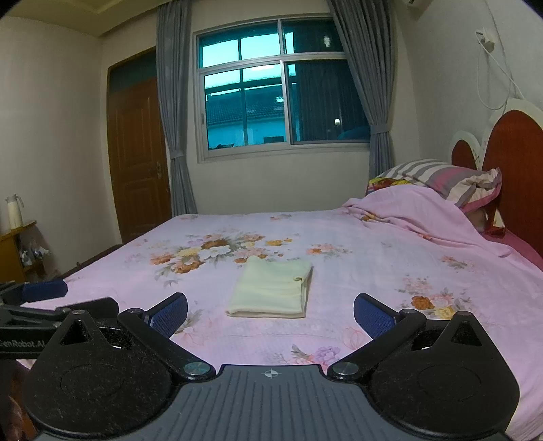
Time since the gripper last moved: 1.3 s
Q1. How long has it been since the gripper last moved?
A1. The gripper last moved 1.3 seconds ago.

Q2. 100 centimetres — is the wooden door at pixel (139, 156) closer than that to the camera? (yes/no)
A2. No

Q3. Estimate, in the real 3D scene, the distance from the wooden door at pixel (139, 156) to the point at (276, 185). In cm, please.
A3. 142 centimetres

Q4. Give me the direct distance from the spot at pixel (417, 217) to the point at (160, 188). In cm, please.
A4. 221 centimetres

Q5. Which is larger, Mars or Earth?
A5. Earth

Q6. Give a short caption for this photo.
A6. Folded cloth on a floral bed

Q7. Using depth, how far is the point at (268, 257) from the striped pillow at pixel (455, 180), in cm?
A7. 87 centimetres

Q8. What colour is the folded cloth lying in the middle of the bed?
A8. Pale green

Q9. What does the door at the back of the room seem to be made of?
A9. Wood

